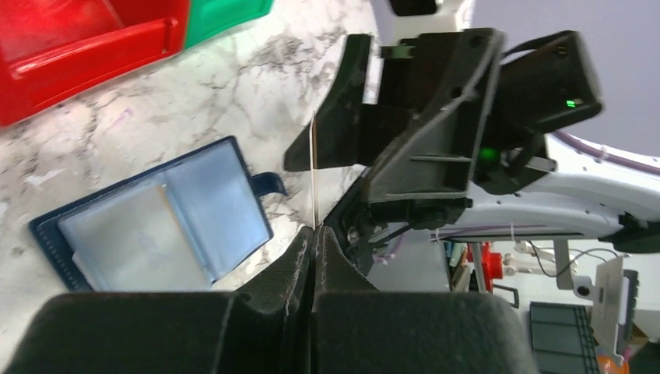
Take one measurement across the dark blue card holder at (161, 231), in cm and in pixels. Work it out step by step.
True size ≈ 16.6 cm
Opposite edges: (61, 277), (282, 185)
Apparent size = sqrt((282 - 61)^2 + (277 - 185)^2) = 239 px
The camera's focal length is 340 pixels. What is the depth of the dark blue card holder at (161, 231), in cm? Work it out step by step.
Depth = focal length * true size / apparent size = 340 * 16.6 / 239 = 23.6 cm
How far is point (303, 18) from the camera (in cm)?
42.9
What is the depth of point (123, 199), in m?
0.212
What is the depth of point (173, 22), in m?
0.211
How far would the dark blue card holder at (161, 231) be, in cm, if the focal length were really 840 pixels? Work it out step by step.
Depth = focal length * true size / apparent size = 840 * 16.6 / 239 = 58.3 cm
